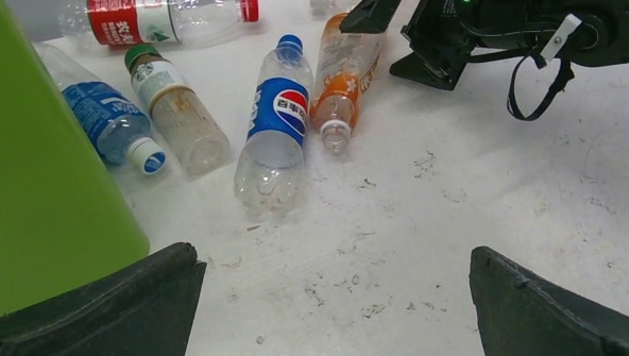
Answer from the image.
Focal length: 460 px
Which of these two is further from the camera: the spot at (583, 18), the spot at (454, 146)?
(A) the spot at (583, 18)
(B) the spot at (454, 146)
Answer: (B) the spot at (454, 146)
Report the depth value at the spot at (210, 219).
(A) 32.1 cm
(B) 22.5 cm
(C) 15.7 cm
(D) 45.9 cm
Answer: (D) 45.9 cm
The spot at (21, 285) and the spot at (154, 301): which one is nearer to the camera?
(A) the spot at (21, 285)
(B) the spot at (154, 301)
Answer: (B) the spot at (154, 301)
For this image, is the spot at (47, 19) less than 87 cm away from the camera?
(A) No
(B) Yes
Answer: (B) Yes
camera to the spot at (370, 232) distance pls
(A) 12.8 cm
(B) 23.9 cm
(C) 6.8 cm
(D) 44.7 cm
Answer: (D) 44.7 cm
